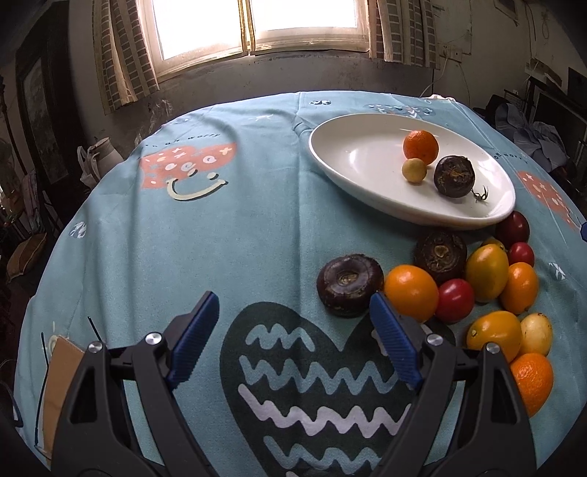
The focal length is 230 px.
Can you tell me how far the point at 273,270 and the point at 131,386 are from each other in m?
0.133

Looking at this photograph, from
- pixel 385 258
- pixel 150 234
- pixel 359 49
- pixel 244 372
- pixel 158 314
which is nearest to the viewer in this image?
pixel 244 372

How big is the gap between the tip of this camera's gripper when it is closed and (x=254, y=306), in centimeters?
2.9

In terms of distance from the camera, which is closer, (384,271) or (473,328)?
(473,328)

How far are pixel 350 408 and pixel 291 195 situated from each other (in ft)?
0.599

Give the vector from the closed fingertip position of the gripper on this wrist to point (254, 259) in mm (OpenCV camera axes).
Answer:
(-29, -15, 34)

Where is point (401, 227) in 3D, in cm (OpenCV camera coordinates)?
(9.2, -0.5, 17.6)

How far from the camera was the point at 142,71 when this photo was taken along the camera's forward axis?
2.144 ft

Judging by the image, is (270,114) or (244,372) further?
(270,114)

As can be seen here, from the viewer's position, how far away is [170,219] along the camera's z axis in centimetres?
19.7

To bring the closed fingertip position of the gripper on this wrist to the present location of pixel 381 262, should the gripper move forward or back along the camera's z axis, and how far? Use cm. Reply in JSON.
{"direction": "forward", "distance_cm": 2.5}

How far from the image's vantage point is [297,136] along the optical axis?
30.5cm

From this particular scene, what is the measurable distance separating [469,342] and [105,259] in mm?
295

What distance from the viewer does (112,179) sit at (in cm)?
27.4

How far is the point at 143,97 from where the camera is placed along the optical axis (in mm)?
817

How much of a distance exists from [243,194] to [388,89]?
108.0 centimetres

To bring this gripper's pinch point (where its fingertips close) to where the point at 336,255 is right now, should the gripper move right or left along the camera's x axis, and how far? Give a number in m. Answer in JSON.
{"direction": "right", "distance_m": 0.032}

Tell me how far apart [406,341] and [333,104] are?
1.673 feet

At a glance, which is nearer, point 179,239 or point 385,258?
point 385,258

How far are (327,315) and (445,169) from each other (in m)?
0.178

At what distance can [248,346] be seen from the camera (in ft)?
0.393

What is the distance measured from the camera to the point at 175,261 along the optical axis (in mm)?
164

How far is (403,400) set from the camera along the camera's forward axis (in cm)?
8.8

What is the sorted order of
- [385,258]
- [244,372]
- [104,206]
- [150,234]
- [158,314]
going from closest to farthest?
[244,372]
[158,314]
[385,258]
[150,234]
[104,206]

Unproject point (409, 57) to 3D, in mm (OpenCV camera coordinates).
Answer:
(473, -720, 618)

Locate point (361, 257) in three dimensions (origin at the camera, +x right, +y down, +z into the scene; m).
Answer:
(0.044, 0.016, 0.142)

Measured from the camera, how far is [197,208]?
210 millimetres
